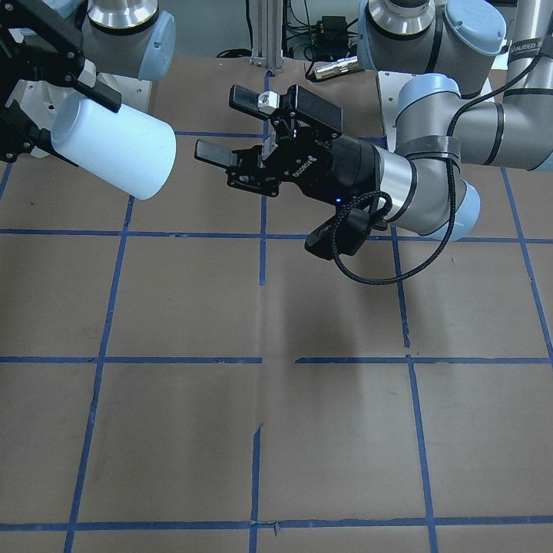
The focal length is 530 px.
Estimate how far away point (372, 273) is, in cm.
94.0
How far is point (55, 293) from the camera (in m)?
0.90
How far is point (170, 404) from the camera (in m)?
0.81
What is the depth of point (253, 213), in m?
0.99
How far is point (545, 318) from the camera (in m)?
0.91
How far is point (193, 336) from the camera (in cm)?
86.8
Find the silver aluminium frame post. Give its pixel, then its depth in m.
(267, 27), 1.111 m
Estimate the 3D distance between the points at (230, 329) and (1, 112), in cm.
50.9
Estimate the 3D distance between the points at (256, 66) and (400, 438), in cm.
84.1
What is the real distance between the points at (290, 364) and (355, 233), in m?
0.38
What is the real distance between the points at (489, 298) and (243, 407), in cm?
46.1
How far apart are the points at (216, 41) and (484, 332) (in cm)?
188.5
